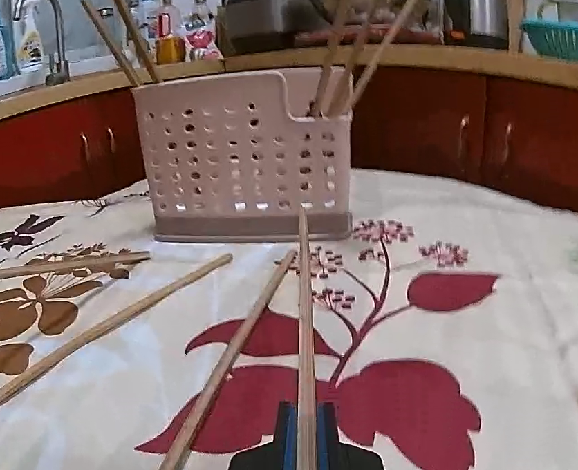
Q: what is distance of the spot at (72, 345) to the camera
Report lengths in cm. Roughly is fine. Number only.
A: 24
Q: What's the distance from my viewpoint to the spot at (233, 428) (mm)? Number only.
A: 179
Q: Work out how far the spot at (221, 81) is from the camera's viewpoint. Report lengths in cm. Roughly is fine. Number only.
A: 32
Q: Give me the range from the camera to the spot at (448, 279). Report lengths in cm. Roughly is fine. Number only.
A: 29
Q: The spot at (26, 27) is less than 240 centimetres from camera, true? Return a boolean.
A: True
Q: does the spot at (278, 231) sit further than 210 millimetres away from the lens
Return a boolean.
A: True
